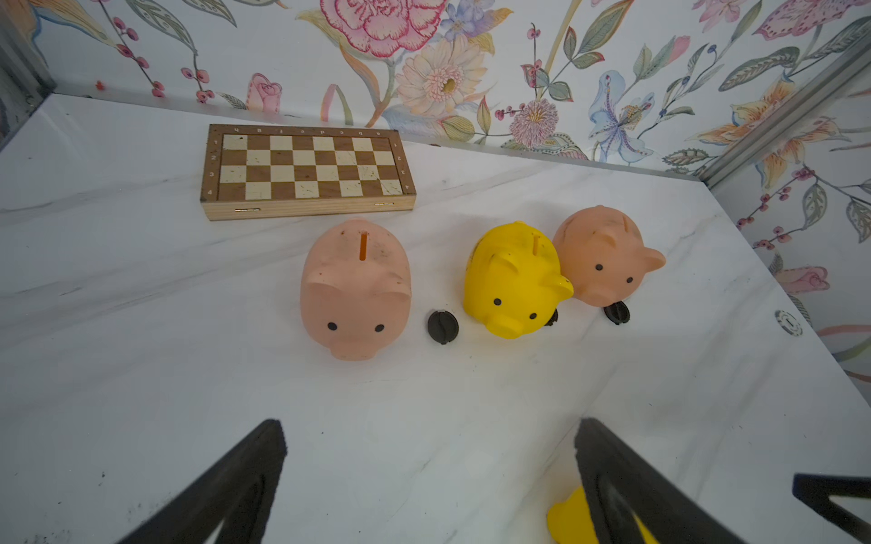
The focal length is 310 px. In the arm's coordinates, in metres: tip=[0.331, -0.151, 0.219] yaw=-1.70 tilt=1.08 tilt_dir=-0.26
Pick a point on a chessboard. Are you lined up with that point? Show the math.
Chessboard: at (276, 171)
Where the gripper would land, going straight down: (376, 469)
Gap right in the picture ~ -0.146 m
Gap up in the picture ~ 0.278 m
Picture right, in the arm's axes = (cos(yaw), sin(yaw)) = (cos(-1.70), sin(-1.70)) = (-0.129, -0.992)
Picture up, in the arm's axes = (-sin(yaw), cos(yaw)) = (0.992, -0.129)
Move = gap right * picture right + gap up * picture up = -0.146 * (-0.129, -0.992) + 0.278 * (0.992, -0.129) = (0.295, 0.109) m
Target = tip + move = (0.331, -0.151) + (0.295, 0.109) = (0.626, -0.042) m
Distance to move = sqrt(0.295**2 + 0.109**2) = 0.314 m
Lined up (within 0.02 m)? 0.314 >= 0.02, so no
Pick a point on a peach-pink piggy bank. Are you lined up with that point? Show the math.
Peach-pink piggy bank: at (355, 291)
Where the gripper would land, going straight down: (376, 469)
Gap right in the picture ~ -0.034 m
Gap up in the picture ~ 0.104 m
Picture right, in the arm's axes = (cos(yaw), sin(yaw)) = (cos(-1.70), sin(-1.70)) = (-0.129, -0.992)
Picture up, in the arm's axes = (-sin(yaw), cos(yaw)) = (0.992, -0.129)
Move = gap right * picture right + gap up * picture up = -0.034 * (-0.129, -0.992) + 0.104 * (0.992, -0.129) = (0.108, 0.020) m
Target = tip + move = (0.331, -0.151) + (0.108, 0.020) = (0.439, -0.131) m
Distance to move = sqrt(0.108**2 + 0.020**2) = 0.110 m
Lined up (within 0.02 m)? 0.110 >= 0.02, so no
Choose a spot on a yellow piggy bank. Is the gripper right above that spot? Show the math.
Yellow piggy bank: at (515, 284)
Where the gripper would land, going straight down: (376, 469)
Gap right in the picture ~ 0.107 m
Gap up in the picture ~ 0.133 m
Picture right, in the arm's axes = (cos(yaw), sin(yaw)) = (cos(-1.70), sin(-1.70)) = (-0.129, -0.992)
Picture up, in the arm's axes = (-sin(yaw), cos(yaw)) = (0.992, -0.129)
Move = gap right * picture right + gap up * picture up = 0.107 * (-0.129, -0.992) + 0.133 * (0.992, -0.129) = (0.118, -0.123) m
Target = tip + move = (0.331, -0.151) + (0.118, -0.123) = (0.449, -0.274) m
Distance to move = sqrt(0.118**2 + (-0.123)**2) = 0.170 m
Lined up (within 0.02 m)? 0.170 >= 0.02, so no
